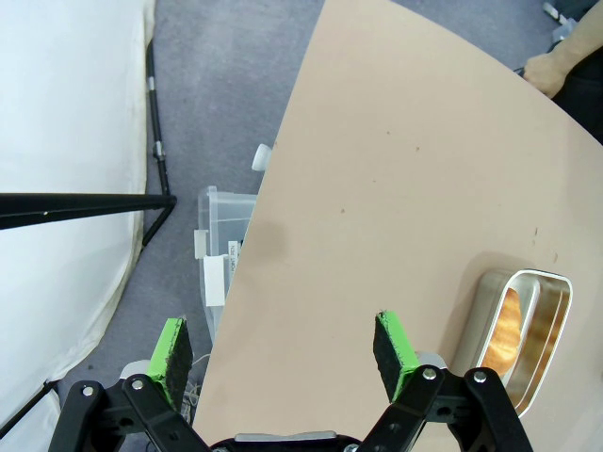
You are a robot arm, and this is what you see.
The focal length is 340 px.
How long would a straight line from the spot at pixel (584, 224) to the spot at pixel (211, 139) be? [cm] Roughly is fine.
107
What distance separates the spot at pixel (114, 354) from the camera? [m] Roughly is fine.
1.15
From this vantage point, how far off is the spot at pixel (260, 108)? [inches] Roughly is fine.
44
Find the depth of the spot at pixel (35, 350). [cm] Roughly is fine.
79
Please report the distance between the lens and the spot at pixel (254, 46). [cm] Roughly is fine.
109
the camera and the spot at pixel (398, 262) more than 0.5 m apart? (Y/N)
N
